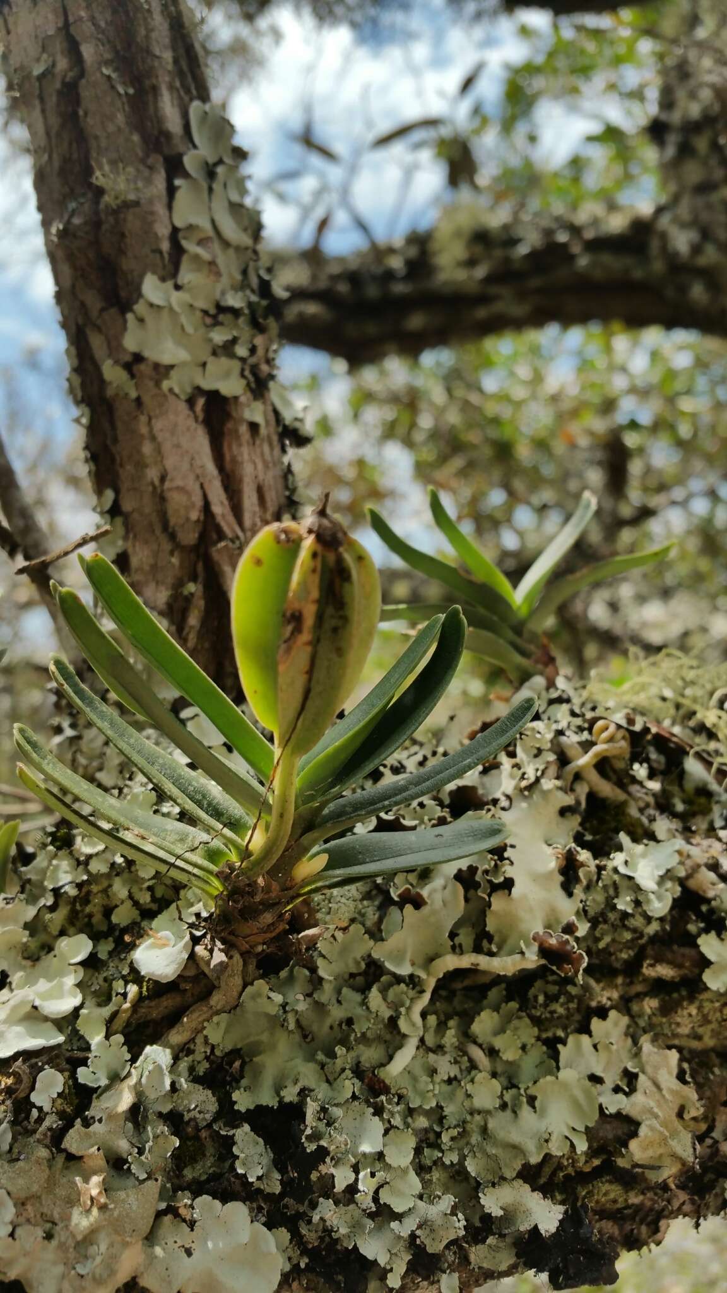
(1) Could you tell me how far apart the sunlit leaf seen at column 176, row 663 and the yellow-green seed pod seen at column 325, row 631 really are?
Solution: 4 cm
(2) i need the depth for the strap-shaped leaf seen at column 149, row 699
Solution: 20 cm
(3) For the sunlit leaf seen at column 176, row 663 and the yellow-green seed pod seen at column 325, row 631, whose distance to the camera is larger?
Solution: the sunlit leaf
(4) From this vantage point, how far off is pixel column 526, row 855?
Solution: 23 cm
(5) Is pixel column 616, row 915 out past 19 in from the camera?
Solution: no
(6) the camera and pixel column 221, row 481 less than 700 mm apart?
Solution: yes
